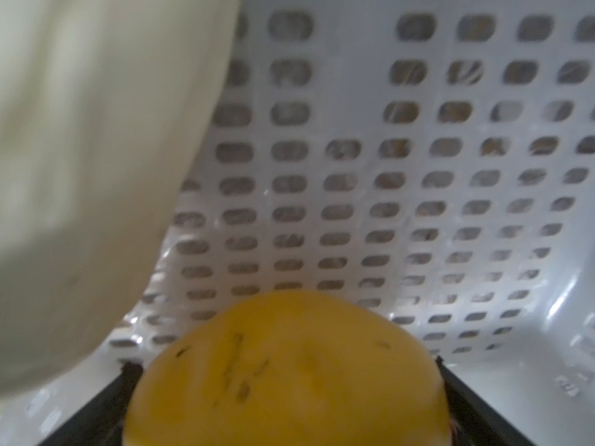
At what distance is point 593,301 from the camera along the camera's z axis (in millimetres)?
105

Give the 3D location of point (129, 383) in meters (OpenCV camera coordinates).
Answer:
(-0.050, 0.045, 0.080)

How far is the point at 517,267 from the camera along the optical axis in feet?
0.352

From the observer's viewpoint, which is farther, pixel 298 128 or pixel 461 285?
pixel 461 285

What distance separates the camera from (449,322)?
0.119 meters

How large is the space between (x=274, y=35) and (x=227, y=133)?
24 mm

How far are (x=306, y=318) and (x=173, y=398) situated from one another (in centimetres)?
3.8

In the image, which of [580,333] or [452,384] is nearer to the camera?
[452,384]

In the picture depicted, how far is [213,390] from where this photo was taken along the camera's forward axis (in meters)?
0.065

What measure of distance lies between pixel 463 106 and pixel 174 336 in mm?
118

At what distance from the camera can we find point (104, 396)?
73 millimetres

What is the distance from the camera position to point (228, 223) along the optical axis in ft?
0.273

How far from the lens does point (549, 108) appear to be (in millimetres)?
80

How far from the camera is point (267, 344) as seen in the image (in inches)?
2.85

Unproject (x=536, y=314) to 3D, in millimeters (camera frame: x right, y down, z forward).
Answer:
(97, 35, 118)

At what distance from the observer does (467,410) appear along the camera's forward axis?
7.7cm

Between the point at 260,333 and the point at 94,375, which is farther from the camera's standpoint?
the point at 94,375

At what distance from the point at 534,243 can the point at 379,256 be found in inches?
2.22

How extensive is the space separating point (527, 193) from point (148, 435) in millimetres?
125

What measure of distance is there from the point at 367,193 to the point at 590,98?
2.55 inches

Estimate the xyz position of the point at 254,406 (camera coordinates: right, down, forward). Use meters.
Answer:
(-0.010, 0.038, 0.062)
